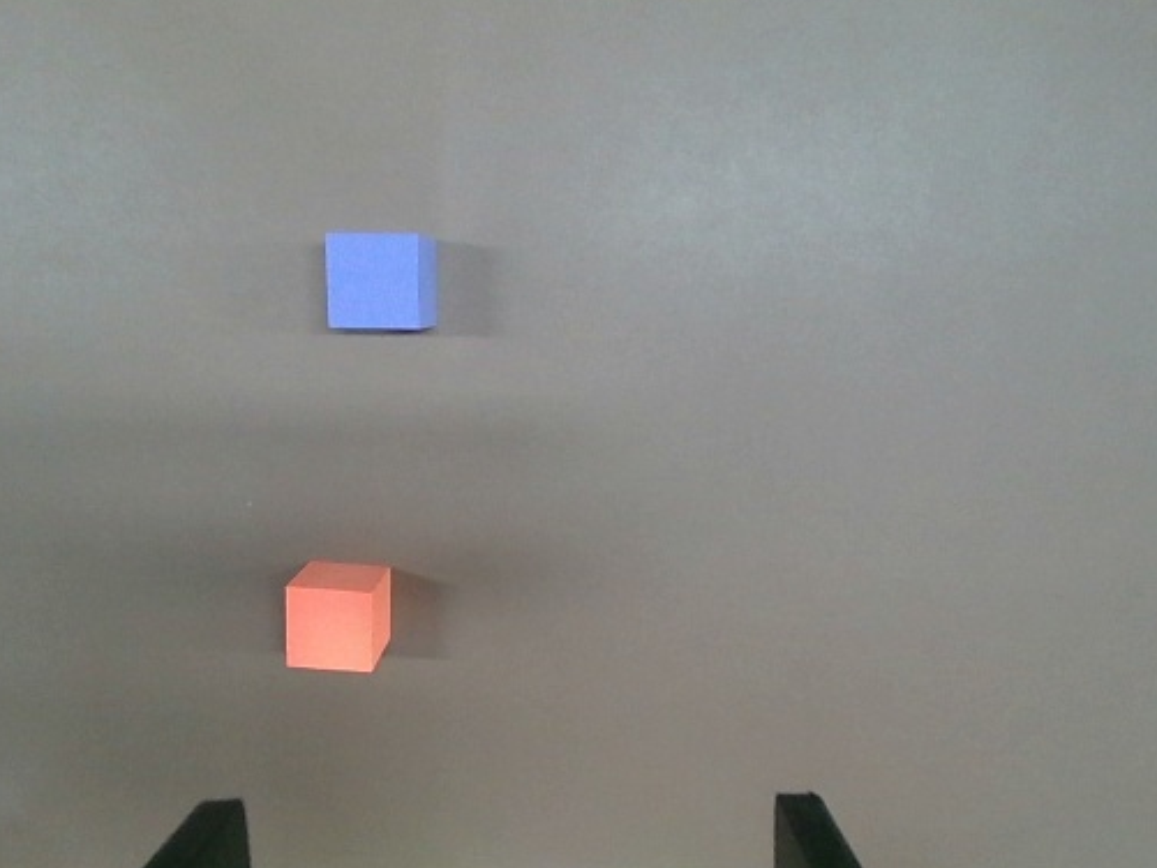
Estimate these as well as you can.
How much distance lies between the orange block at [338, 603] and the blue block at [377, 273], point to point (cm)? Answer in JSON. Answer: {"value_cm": 22.7}
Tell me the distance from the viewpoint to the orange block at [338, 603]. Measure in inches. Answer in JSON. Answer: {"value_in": 24.5}
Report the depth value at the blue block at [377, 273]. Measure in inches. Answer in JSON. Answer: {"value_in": 22.4}
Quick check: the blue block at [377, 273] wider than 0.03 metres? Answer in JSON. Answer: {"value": true}
